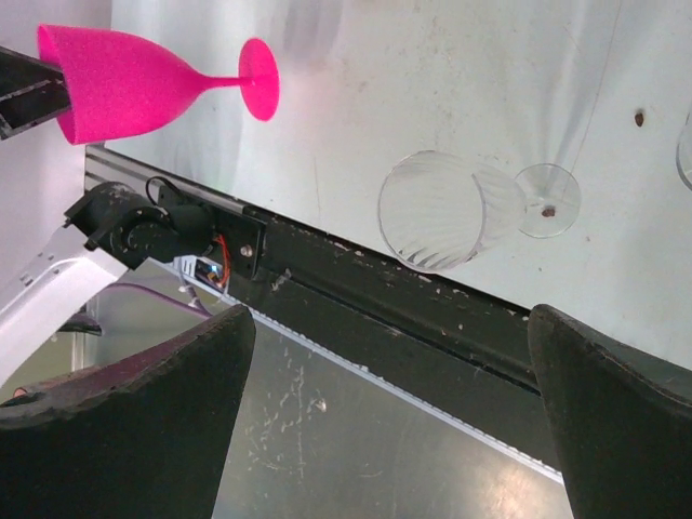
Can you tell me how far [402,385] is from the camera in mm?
463

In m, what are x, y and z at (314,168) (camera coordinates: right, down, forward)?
(-0.033, -0.098, 0.504)

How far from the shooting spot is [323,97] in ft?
1.590

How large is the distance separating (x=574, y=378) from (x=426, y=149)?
0.341 metres

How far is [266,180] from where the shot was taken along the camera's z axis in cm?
54.7

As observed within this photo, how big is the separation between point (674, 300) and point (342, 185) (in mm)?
313

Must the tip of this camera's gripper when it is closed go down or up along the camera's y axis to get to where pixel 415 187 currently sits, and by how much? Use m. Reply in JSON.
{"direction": "up", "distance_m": 0.050}

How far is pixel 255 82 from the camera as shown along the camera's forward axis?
45.0 centimetres

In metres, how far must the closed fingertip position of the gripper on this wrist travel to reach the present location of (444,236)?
0.067

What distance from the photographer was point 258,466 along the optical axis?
0.614 metres

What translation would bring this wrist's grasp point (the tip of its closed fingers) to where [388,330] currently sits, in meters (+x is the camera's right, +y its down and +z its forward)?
(0.030, 0.053, 0.316)

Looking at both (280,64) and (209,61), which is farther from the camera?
(209,61)

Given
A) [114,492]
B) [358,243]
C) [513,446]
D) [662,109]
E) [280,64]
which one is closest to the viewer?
[114,492]

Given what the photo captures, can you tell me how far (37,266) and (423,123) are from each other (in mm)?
396

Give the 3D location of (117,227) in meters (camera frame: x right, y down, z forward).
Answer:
(-0.227, -0.032, 0.487)

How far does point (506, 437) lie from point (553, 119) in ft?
0.901

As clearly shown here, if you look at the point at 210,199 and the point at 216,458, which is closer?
the point at 216,458

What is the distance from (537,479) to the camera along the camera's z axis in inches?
15.43

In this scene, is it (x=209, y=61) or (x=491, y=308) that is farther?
(x=209, y=61)

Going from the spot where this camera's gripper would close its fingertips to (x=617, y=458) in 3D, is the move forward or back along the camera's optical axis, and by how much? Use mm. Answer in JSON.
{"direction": "back", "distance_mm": 63}

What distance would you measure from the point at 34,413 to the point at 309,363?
474 millimetres

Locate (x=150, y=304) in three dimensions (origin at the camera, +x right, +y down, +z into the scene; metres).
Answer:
(-0.287, 0.067, 0.720)

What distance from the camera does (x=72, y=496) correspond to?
0.071 m

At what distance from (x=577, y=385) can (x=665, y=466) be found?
0.035m

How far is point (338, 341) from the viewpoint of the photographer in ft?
1.658

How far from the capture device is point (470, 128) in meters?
0.394

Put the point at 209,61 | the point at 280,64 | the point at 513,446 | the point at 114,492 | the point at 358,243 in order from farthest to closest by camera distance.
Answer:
the point at 209,61, the point at 280,64, the point at 358,243, the point at 513,446, the point at 114,492
